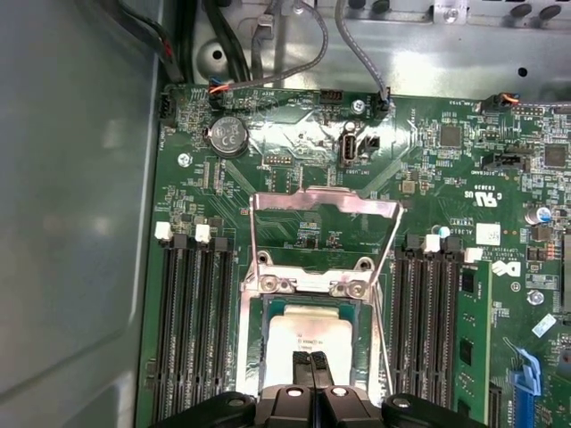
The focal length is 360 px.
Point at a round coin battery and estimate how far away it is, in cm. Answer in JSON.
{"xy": [228, 135], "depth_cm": 19.1}
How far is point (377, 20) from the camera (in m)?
0.21
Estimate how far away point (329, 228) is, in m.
0.19
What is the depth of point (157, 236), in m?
0.18
